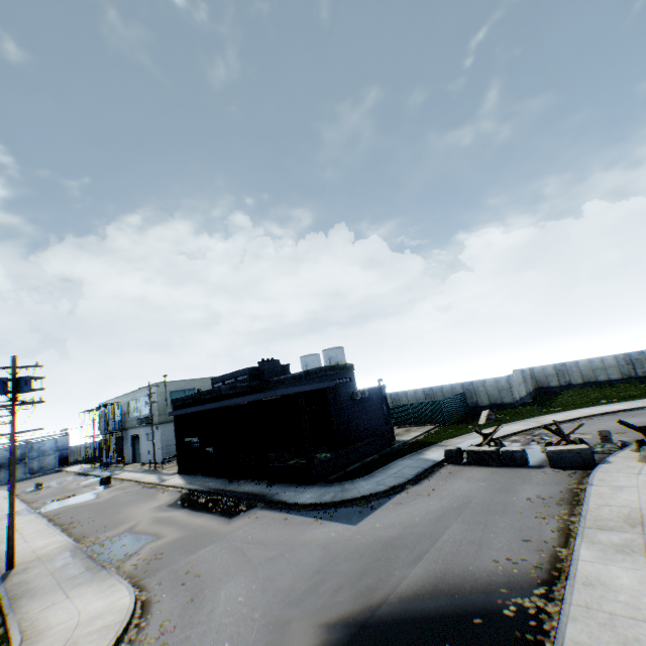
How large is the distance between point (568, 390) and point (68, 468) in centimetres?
7658

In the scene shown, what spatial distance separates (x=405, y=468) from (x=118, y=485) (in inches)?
1165

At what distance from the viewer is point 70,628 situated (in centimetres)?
946

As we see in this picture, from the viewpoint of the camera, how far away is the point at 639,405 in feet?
81.7

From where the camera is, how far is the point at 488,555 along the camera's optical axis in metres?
9.64

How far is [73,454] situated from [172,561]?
64185 millimetres

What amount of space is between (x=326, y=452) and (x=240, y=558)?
1168cm

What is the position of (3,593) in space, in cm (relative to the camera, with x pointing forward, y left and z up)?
(1255, 1241, -1049)

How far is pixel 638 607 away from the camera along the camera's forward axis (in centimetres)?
664

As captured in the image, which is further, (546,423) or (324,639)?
(546,423)

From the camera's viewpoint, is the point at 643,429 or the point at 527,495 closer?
the point at 527,495

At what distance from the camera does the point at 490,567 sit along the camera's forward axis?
9.06 metres

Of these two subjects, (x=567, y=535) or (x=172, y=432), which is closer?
(x=567, y=535)

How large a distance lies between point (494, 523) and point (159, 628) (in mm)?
10998

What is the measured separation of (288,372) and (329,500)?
17.7m

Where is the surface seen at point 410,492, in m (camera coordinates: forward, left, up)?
(15.98, -4.32, -8.36)

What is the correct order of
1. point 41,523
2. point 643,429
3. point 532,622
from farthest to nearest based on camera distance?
point 41,523, point 643,429, point 532,622

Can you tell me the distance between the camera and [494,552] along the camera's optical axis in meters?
9.73

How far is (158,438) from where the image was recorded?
40.3 metres

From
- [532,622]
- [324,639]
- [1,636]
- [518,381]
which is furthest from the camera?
[518,381]

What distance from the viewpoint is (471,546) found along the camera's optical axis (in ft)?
33.7

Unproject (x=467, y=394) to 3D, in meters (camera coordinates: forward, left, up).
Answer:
(37.03, -16.61, -8.16)

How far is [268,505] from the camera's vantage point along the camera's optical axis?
58.6 feet
